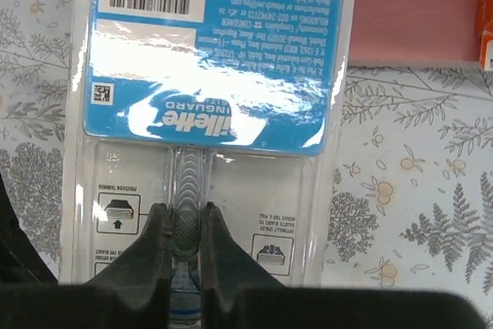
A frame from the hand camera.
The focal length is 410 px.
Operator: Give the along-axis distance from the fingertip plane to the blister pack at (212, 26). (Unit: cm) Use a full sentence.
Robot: To be level with the blister pack at (212, 26), the gripper must still advance 3.6 centimeters.
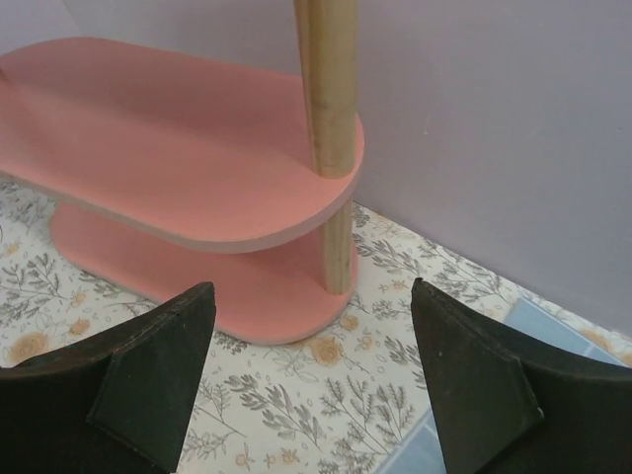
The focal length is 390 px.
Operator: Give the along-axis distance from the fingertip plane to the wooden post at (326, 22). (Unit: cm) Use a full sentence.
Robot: To be level with the wooden post at (326, 22), the gripper must still advance 11.3 centimeters.
